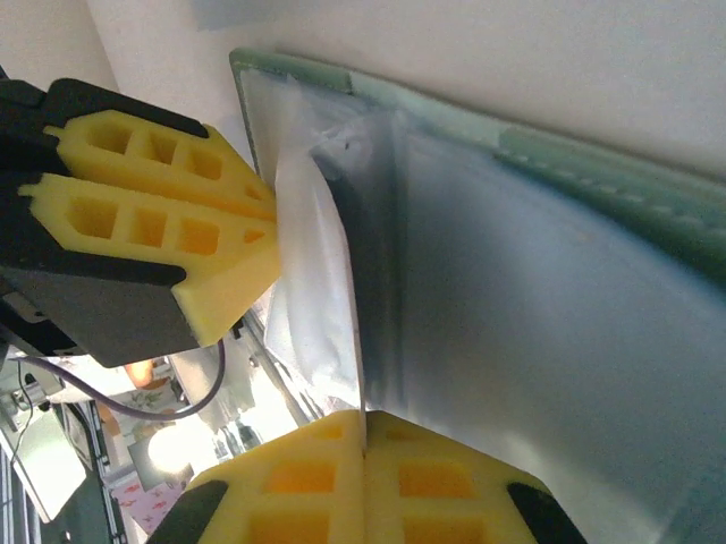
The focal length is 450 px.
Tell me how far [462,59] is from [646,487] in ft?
0.22

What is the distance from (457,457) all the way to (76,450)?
1.17 meters

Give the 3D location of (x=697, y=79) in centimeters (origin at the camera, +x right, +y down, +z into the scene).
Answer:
(3.2, -1.8, 4.1)

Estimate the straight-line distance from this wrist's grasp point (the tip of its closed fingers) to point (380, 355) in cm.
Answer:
2.7

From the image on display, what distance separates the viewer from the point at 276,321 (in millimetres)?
142

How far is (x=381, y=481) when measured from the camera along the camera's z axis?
0.211ft

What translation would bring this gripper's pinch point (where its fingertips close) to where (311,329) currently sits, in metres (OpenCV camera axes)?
(-0.013, -0.020, 0.011)

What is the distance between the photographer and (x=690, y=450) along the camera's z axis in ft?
0.18

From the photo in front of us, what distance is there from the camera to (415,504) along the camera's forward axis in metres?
0.06

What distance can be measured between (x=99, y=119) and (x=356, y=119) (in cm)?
7.5

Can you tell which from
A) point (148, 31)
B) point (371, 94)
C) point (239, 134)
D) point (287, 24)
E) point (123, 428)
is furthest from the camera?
point (123, 428)

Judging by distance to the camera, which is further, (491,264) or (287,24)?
(287,24)

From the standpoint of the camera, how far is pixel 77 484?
93.6 centimetres

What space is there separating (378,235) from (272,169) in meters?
0.05

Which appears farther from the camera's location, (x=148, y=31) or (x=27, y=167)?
(x=148, y=31)

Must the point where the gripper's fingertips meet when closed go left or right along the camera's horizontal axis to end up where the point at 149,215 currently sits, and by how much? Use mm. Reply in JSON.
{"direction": "left", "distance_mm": 54}

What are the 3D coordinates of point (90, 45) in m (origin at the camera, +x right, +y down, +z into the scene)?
(-0.337, -0.282, 0.549)

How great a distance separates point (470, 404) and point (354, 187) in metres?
0.05

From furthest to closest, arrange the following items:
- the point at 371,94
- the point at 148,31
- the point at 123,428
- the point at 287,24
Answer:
the point at 123,428
the point at 148,31
the point at 287,24
the point at 371,94

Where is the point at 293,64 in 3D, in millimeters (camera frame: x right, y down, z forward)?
(-17, -51, 109)

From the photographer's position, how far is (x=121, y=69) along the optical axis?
459 millimetres

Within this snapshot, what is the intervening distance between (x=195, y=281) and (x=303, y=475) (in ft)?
0.18

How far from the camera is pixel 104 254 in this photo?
9.9 cm

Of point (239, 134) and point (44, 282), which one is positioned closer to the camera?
point (44, 282)

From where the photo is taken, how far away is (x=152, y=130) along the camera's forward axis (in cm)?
12.3

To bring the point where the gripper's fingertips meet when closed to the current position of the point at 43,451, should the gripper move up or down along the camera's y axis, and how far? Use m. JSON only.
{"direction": "down", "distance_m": 0.322}

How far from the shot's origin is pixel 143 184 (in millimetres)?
116
